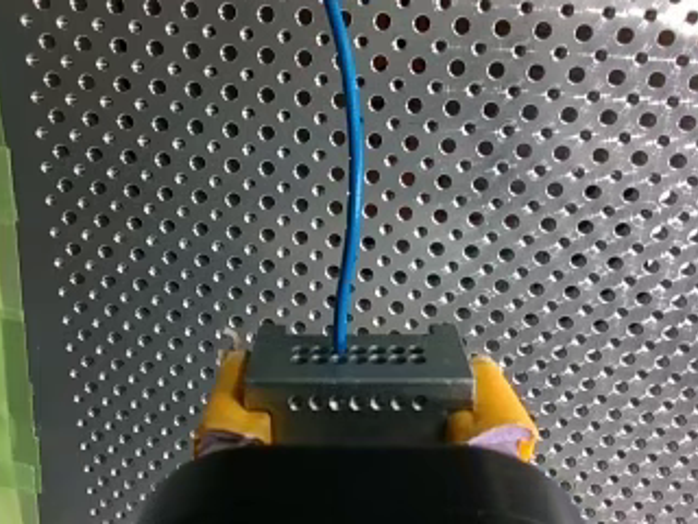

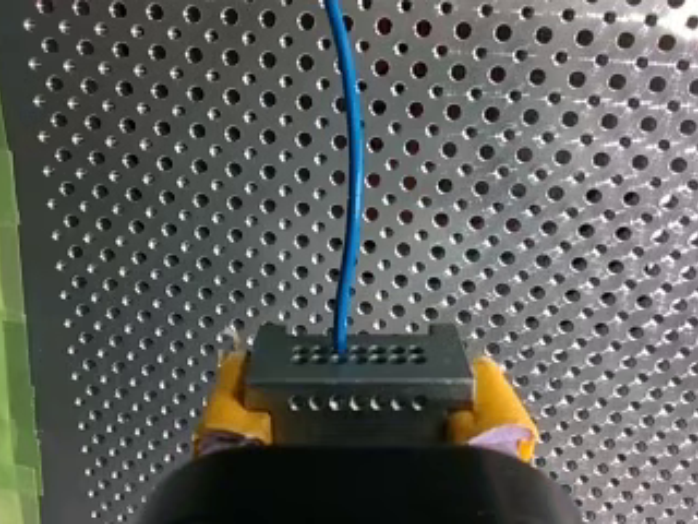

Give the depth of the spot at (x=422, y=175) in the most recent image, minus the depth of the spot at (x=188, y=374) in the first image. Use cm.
-6.6 centimetres.
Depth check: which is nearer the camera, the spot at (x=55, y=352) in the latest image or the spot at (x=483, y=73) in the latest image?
The spot at (x=483, y=73) in the latest image.
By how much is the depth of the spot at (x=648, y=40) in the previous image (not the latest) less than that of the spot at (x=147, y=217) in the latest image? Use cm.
6.3 centimetres.
